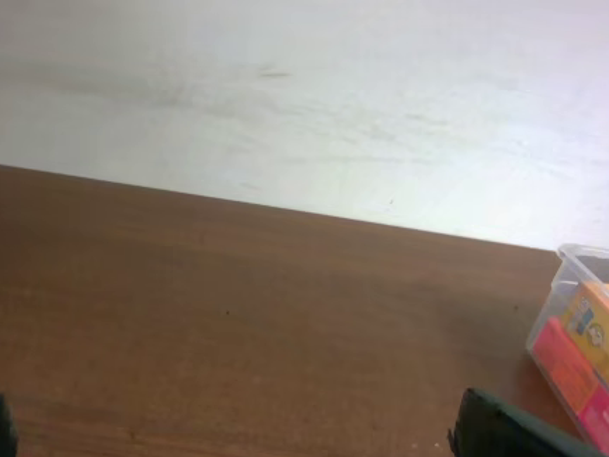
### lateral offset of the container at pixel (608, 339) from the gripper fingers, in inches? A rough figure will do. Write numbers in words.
ten inches to the right

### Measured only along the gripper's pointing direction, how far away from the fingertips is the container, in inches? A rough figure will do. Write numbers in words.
eight inches

